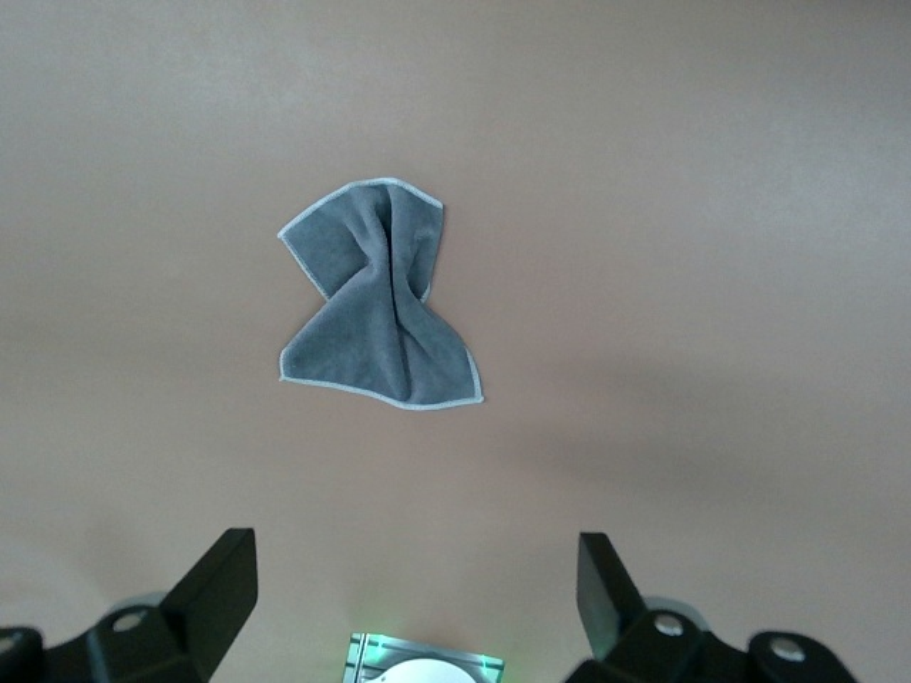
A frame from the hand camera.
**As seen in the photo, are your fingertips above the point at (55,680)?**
Yes.

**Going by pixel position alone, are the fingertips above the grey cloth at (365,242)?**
No.

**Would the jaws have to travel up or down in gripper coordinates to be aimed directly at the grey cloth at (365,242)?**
Move up.

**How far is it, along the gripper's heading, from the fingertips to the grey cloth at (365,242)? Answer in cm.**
The grey cloth at (365,242): 39.8 cm.

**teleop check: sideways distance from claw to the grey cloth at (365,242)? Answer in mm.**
Just about 78 mm to the left.

